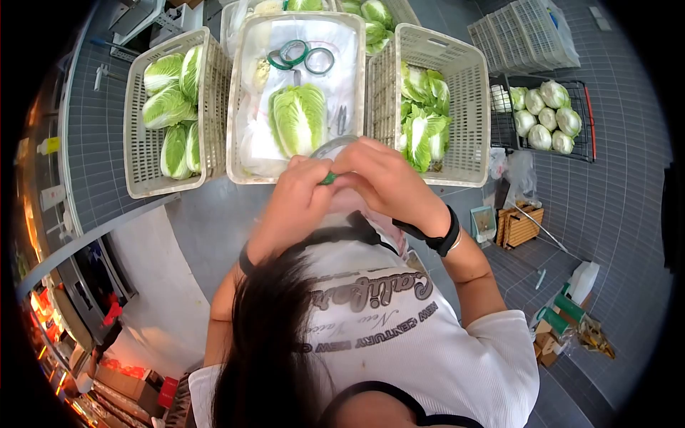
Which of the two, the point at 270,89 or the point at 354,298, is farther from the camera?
the point at 270,89

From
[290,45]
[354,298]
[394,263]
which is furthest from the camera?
[290,45]

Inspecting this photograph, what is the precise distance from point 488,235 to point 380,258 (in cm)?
178.1

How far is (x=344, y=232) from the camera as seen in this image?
382mm

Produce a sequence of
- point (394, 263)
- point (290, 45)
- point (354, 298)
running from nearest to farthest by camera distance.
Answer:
point (354, 298) → point (394, 263) → point (290, 45)

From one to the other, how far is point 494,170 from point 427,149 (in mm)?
1054

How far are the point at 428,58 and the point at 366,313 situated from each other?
1.10 m

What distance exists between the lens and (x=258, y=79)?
56.5 centimetres

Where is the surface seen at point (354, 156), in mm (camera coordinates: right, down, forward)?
(10, -56, 195)

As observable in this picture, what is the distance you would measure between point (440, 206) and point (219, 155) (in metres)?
0.81

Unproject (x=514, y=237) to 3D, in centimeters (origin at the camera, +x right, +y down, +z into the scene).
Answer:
(153.2, 17.8, 152.7)

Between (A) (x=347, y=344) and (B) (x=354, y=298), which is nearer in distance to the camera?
(A) (x=347, y=344)

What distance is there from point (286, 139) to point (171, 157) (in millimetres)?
630

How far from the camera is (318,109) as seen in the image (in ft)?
1.83

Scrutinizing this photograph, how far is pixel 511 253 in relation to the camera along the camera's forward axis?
160.3 cm

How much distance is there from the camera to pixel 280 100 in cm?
53.7

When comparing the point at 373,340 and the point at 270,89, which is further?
the point at 270,89

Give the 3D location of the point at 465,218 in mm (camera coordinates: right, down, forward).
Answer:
(1060, 6, 1692)

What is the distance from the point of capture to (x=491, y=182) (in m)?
1.60

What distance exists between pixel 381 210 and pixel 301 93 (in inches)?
18.90

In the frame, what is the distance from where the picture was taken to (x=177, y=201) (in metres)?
1.24

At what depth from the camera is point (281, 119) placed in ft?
1.78

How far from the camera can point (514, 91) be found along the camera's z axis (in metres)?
0.77
